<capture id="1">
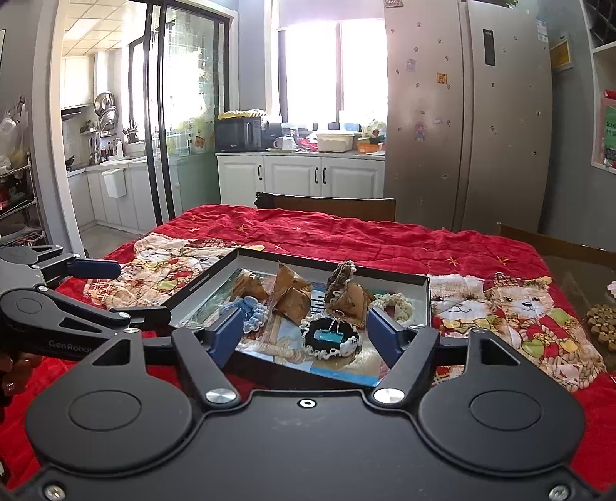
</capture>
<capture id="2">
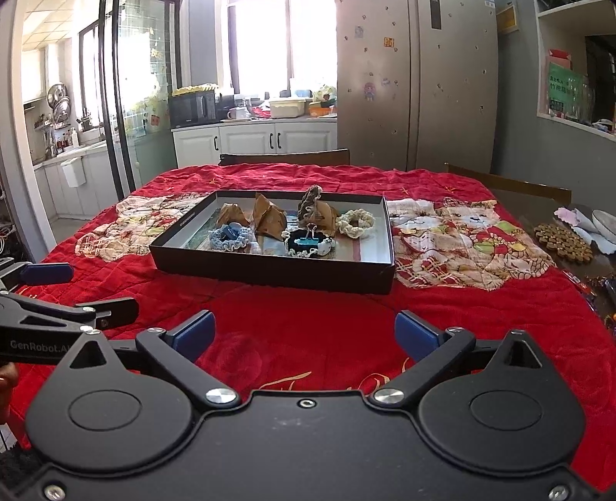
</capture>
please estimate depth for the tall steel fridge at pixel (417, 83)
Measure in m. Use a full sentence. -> The tall steel fridge at pixel (417, 83) sits 1.27 meters from the camera.
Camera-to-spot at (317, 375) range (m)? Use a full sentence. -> The spot at (317, 375) has a depth from the camera of 0.23 meters.
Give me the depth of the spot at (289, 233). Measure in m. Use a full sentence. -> Looking through the camera, the spot at (289, 233) is about 0.40 meters away.
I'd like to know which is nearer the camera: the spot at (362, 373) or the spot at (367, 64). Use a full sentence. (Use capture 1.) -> Of the spot at (362, 373) and the spot at (367, 64), the camera is closer to the spot at (362, 373).
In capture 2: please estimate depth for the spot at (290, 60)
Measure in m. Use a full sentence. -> The estimated depth of the spot at (290, 60) from the camera is 2.05 meters.
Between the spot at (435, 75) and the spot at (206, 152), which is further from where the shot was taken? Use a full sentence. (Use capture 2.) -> Measured from the camera, the farther of the spot at (206, 152) and the spot at (435, 75) is the spot at (206, 152).
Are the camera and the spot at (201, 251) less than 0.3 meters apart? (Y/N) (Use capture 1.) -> N.
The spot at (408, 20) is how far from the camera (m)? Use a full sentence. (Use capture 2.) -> From where the picture was taken, the spot at (408, 20) is about 1.09 meters away.
